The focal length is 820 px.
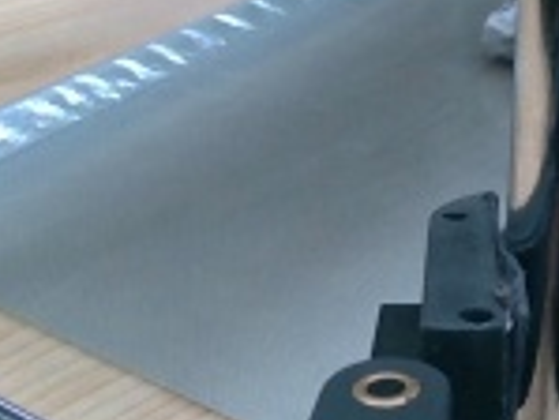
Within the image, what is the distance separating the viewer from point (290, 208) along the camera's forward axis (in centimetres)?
28.3

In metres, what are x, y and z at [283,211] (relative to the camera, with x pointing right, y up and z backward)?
(0.003, -0.001, -0.282)

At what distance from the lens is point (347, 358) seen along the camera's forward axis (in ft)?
0.72

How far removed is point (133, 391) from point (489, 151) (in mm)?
159

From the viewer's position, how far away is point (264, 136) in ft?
1.07

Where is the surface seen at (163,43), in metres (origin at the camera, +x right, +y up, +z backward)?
(-0.053, 0.080, -0.414)

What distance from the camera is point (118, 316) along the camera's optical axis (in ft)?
0.80

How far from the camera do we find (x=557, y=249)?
0.281 ft

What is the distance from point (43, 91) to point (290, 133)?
11.4 centimetres

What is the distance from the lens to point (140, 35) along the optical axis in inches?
16.95

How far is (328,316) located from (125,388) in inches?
2.20

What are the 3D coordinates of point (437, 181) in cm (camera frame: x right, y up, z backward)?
(5.7, 1.0, -28.8)

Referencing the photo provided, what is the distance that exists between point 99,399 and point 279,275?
0.207ft

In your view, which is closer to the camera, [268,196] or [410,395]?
[410,395]

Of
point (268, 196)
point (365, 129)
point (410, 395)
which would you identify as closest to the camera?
point (410, 395)

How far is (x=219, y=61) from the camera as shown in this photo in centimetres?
39.5

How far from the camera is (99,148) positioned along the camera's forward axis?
330 millimetres

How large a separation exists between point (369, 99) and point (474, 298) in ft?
0.90

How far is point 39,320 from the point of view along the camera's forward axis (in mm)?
247

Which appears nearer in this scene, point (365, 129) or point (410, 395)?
point (410, 395)

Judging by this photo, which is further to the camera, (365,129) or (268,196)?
(365,129)

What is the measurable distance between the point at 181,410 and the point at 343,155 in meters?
0.13

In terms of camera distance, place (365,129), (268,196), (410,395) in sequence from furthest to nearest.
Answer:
1. (365,129)
2. (268,196)
3. (410,395)
